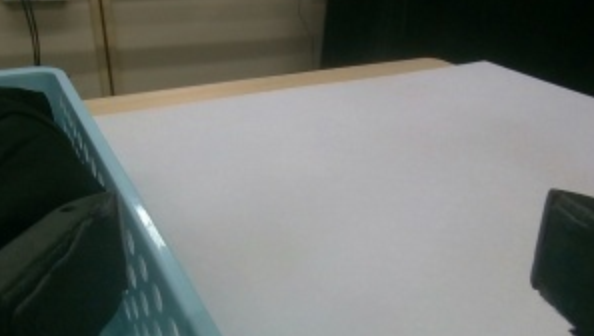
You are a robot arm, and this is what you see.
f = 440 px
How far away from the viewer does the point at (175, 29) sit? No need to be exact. about 1.5 meters
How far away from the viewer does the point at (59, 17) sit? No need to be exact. about 1.3 meters
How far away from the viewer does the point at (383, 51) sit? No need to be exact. about 1.6 meters
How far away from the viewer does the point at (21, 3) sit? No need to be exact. about 1.2 meters
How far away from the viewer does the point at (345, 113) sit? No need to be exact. about 0.5 meters
